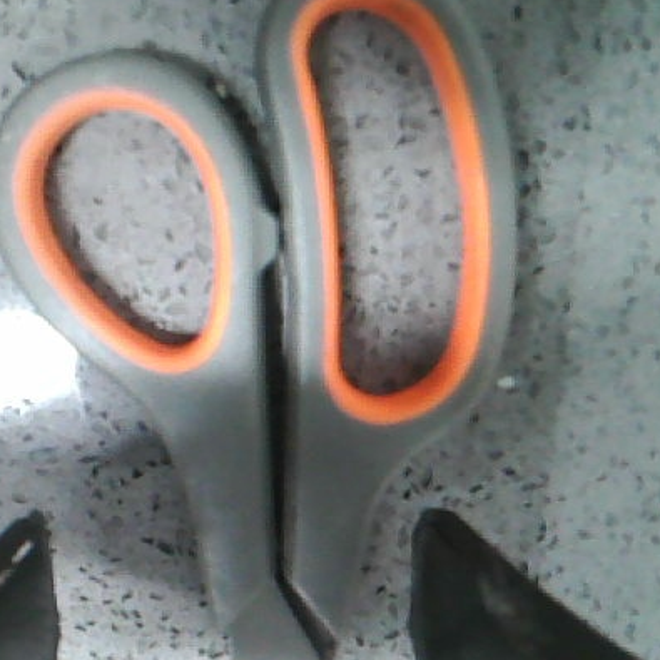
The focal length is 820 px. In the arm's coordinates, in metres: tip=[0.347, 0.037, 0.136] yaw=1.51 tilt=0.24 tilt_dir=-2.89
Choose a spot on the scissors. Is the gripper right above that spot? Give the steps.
Scissors: pixel (283, 495)
Spot straight below the gripper: (242, 537)
Gap right in the image ~ 0.007 m
Gap up in the image ~ 0.006 m
Image right, in the arm's axes = (cos(yaw), sin(yaw)) = (cos(1.51), sin(1.51)) = (0.061, 0.998)
Image up, in the arm's axes = (-sin(yaw), cos(yaw)) = (-0.998, 0.061)
Move = gap right * image right + gap up * image up = 0.007 * (0.061, 0.998) + 0.006 * (-0.998, 0.061) = (-0.006, 0.007) m
Target = tip + move = (0.347, 0.037) + (-0.006, 0.007) = (0.341, 0.044) m
Length of the move = sqrt((-0.006)**2 + 0.007**2) = 0.009 m
Lined up (within 0.02 m)? 0.009 < 0.02, so yes
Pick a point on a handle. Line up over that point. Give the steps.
Handle: pixel (350, 435)
Spot straight below the gripper: (242, 537)
Gap right in the image ~ 0.017 m
Gap up in the image ~ 0.017 m
Image right, in the arm's axes = (cos(yaw), sin(yaw)) = (cos(1.51), sin(1.51)) = (0.061, 0.998)
Image up, in the arm's axes = (-sin(yaw), cos(yaw)) = (-0.998, 0.061)
Move = gap right * image right + gap up * image up = 0.017 * (0.061, 0.998) + 0.017 * (-0.998, 0.061) = (-0.016, 0.018) m
Target = tip + move = (0.347, 0.037) + (-0.016, 0.018) = (0.331, 0.055) m
Length of the move = sqrt((-0.016)**2 + 0.018**2) = 0.024 m
Lined up before the move (within 0.02 m)? 0.024 >= 0.02, so no
